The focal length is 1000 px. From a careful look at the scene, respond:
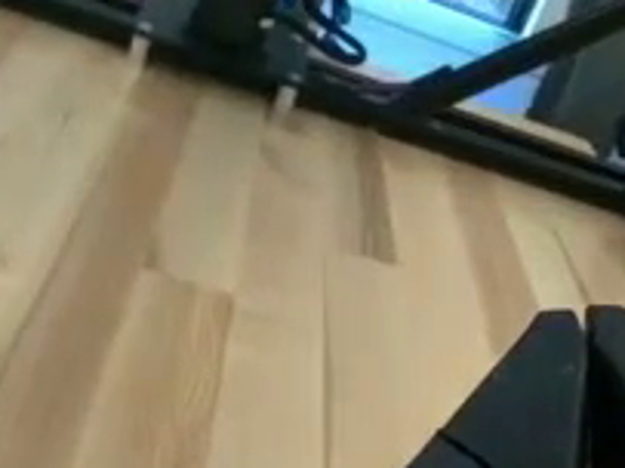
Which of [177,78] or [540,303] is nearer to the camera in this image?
[540,303]

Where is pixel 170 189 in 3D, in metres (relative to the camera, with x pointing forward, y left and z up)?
(0.565, 0.074, 0.025)

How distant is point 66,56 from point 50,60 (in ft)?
0.052

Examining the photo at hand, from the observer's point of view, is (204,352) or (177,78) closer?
(204,352)

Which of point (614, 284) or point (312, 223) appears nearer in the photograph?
point (312, 223)

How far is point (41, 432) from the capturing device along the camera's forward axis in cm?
36.4

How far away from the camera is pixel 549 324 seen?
0.320ft

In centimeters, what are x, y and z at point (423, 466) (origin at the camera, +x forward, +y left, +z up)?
(7.0, -0.8, -1.6)

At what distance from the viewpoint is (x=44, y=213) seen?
1.630 ft

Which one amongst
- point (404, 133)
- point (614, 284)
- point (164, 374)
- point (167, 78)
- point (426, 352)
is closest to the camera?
point (164, 374)

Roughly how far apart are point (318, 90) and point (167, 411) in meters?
0.409

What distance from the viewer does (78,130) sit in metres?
0.590

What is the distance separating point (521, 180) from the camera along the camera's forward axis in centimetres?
78.8

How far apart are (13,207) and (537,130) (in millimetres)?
532

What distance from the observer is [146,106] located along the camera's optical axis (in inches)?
25.86

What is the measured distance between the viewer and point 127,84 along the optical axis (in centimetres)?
67.9

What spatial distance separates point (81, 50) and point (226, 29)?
0.337 feet

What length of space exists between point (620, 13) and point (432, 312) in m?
0.334

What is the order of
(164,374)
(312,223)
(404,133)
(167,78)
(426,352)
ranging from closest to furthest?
(164,374)
(426,352)
(312,223)
(167,78)
(404,133)

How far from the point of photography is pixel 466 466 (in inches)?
2.72

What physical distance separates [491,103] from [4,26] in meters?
0.441

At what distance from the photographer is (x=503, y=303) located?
57.6 centimetres

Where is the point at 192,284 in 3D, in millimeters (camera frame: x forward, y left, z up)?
(483, 53, -23)
